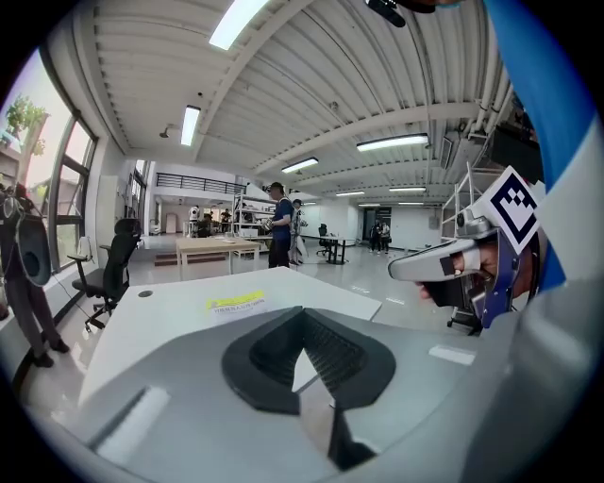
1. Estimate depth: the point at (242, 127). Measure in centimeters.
222.9 centimeters
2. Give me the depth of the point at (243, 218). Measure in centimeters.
403.5 centimeters
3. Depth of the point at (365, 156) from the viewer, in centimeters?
309.5 centimeters
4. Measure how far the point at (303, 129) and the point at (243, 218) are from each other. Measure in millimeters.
2847 millimeters
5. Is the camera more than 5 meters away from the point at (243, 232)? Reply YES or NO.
NO
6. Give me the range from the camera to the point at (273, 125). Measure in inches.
88.1 inches
